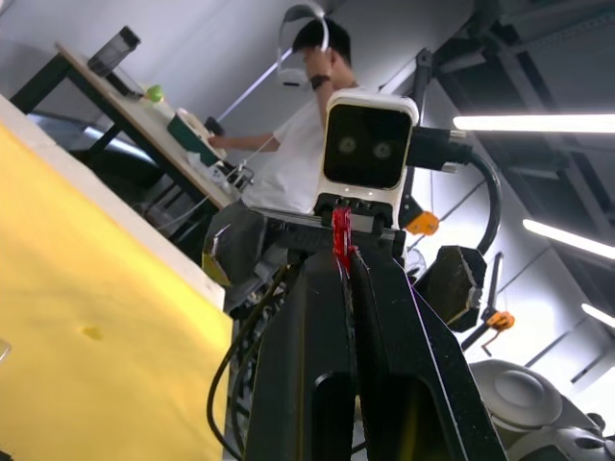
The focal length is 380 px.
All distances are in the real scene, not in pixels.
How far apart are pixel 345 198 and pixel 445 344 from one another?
0.147 m

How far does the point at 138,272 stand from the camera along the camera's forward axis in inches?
20.13

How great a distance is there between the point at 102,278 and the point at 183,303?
13.6 centimetres

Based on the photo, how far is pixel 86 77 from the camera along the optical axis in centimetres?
125.3

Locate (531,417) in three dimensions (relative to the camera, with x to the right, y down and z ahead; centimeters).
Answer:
(16.5, 13.5, 27.0)

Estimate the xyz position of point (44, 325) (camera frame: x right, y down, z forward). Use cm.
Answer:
(-21.6, 7.9, 31.1)

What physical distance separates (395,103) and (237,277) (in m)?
0.109

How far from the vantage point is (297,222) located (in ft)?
0.576

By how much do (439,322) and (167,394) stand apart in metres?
0.359

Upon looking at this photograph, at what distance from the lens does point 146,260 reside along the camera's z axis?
0.558 m

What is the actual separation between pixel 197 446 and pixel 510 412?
26.2 centimetres

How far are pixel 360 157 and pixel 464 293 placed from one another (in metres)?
0.100

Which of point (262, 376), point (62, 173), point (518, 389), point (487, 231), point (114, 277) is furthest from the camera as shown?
point (62, 173)

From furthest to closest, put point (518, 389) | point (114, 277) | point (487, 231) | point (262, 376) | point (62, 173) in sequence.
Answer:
1. point (62, 173)
2. point (114, 277)
3. point (518, 389)
4. point (487, 231)
5. point (262, 376)

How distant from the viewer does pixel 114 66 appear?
1289 millimetres

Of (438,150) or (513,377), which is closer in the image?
(438,150)

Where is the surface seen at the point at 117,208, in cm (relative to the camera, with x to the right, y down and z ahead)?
(-32.1, -3.7, 64.7)

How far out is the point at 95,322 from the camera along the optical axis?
1.187 ft

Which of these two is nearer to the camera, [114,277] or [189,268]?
[114,277]

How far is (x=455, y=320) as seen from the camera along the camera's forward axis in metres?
0.118

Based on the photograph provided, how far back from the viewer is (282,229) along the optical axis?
0.562ft

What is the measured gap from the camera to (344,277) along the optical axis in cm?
7.7

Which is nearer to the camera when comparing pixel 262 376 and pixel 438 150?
pixel 262 376
